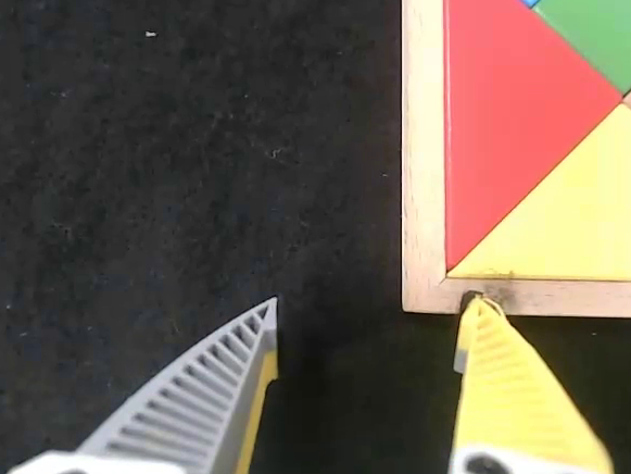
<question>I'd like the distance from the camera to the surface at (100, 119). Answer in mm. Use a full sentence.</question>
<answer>From the viewpoint of this photo, the surface at (100, 119) is 139 millimetres away.</answer>
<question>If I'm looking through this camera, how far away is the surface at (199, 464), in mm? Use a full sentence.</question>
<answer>The estimated depth of the surface at (199, 464) from the camera is 76 millimetres.</answer>
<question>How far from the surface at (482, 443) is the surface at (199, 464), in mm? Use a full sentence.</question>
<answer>Measured point to point, the surface at (199, 464) and the surface at (482, 443) are 46 millimetres apart.</answer>
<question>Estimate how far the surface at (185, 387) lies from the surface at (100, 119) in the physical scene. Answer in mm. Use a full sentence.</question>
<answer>The surface at (185, 387) lies at a distance from the surface at (100, 119) of about 85 millimetres.</answer>
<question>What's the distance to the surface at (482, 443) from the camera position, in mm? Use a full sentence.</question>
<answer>The camera sees the surface at (482, 443) at a depth of 83 millimetres.</answer>
